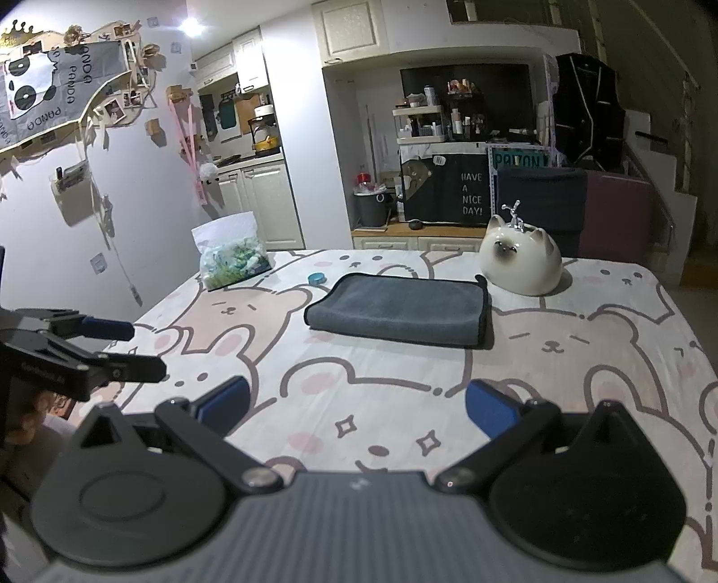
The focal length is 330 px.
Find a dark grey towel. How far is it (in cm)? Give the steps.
Position in the image: (439, 312)
Edge pixels: (306, 308), (487, 311)
Size in the image = √((487 - 306)² + (311 - 308)²) = 181 px
Physical size ≈ 30.5 cm
Distance = focal length × physical size / size in the image = 330 × 30.5 / 181 = 55.6 cm
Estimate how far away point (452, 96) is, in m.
1.829
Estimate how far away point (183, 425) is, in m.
0.072
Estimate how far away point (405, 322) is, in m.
0.514
